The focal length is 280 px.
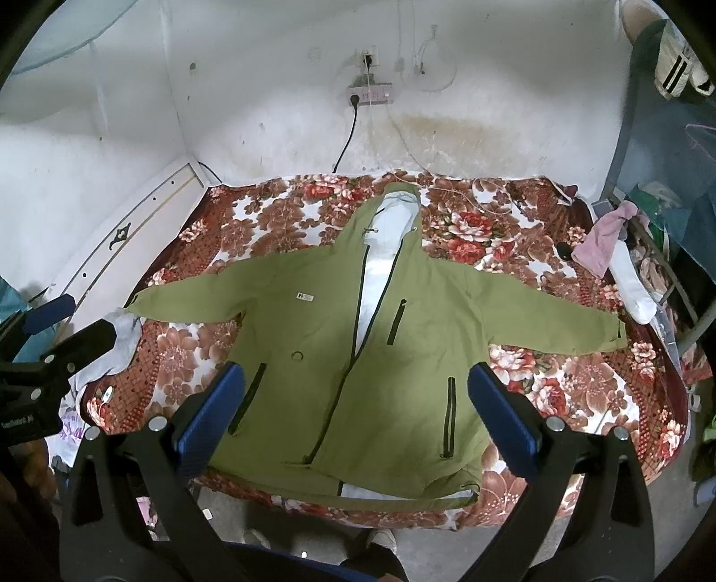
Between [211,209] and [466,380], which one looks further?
[211,209]

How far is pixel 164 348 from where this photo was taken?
700 millimetres

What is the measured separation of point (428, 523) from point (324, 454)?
269 millimetres

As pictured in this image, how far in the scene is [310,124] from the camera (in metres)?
1.04

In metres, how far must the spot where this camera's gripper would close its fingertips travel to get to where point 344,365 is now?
0.55

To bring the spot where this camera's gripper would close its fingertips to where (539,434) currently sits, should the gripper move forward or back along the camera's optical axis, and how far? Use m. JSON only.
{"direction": "back", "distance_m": 0.065}

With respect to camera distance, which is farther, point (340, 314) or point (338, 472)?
point (340, 314)

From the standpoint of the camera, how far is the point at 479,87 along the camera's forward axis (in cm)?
79.1

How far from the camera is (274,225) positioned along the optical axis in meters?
1.09

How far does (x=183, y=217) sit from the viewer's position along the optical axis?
1.14 metres

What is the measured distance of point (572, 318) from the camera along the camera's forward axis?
67.9 cm

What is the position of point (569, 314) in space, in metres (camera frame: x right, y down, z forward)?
(0.671, 0.074, 0.690)

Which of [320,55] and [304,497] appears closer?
[304,497]

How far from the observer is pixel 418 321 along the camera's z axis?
72.8 cm

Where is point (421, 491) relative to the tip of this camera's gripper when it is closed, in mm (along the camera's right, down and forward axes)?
(122, 348, 292)

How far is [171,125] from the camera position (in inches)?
38.93

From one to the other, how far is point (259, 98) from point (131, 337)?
42.94 inches

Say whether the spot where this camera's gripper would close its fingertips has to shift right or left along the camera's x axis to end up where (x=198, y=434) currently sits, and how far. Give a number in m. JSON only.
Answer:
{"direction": "left", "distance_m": 0.053}

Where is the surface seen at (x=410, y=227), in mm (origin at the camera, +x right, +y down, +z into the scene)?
(189, -229, 967)

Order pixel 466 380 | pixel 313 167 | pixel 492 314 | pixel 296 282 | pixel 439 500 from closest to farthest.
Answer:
pixel 439 500, pixel 466 380, pixel 492 314, pixel 296 282, pixel 313 167

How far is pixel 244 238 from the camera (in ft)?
3.46

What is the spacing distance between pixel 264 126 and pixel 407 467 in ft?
4.46

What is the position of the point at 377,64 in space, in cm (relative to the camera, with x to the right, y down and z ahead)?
(7.6, -87.5, 80.4)

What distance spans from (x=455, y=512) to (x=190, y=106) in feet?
5.97

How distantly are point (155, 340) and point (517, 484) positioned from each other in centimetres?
108.3

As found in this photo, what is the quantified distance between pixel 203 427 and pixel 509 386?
684 millimetres

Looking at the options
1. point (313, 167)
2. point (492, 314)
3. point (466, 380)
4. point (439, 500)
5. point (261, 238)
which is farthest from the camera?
point (313, 167)
